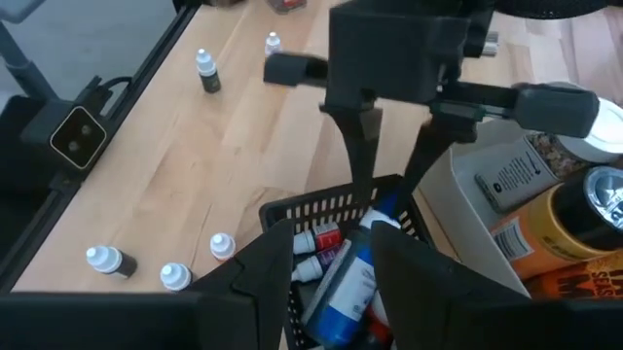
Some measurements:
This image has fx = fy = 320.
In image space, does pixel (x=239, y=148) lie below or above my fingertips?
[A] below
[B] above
[B] above
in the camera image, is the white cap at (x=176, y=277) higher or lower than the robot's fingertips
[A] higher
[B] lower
[B] lower
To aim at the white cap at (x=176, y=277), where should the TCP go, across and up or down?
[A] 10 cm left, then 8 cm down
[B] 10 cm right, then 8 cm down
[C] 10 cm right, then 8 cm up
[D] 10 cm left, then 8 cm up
[A] 10 cm left, then 8 cm down
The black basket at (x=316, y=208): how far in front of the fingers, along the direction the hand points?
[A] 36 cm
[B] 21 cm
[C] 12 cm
[C] 12 cm
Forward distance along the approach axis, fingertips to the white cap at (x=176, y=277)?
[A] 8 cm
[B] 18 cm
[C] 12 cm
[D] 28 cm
[A] 8 cm
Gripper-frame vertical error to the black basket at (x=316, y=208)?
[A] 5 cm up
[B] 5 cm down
[B] 5 cm down
